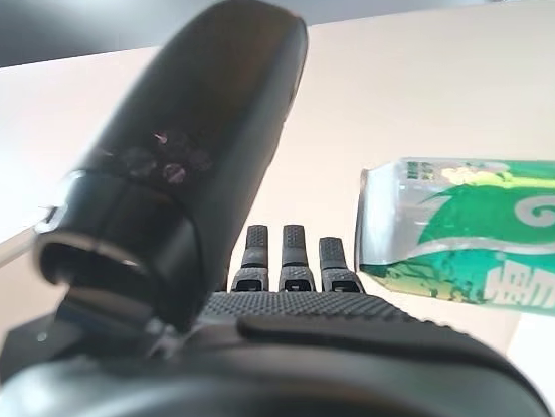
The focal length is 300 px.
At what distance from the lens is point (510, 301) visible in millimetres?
115

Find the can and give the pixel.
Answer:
(481,235)

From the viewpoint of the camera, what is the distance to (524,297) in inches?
4.40

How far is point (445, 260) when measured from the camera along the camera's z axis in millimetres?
114

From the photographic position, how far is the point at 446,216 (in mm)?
114
